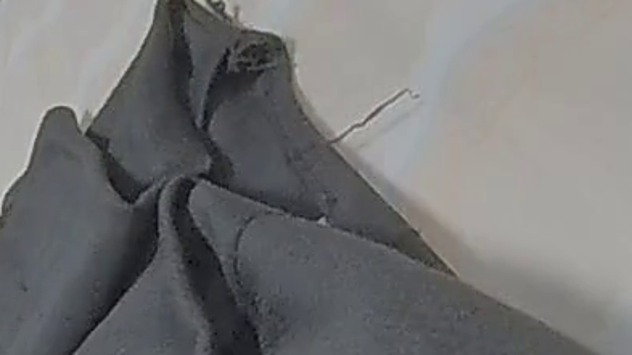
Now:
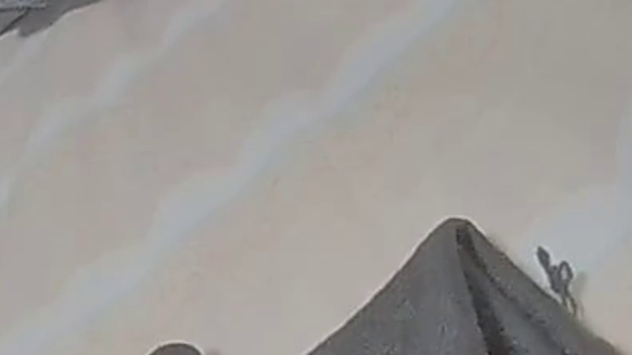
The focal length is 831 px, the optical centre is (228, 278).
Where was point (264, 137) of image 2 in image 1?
[132, 6]
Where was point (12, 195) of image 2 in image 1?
[0, 99]
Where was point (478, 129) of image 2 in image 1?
out of view
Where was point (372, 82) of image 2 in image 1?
out of view
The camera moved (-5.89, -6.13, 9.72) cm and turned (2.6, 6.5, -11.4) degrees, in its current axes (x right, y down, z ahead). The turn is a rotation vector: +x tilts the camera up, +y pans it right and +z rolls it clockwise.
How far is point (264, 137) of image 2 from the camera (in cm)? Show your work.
In image 1: (132, 6)
Lens distortion: too large to triangulate
Depth by eye ≈ 20.2 cm
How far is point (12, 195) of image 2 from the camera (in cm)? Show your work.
In image 1: (0, 99)
Lens distortion: too large to triangulate
Depth by eye ≈ 26.0 cm
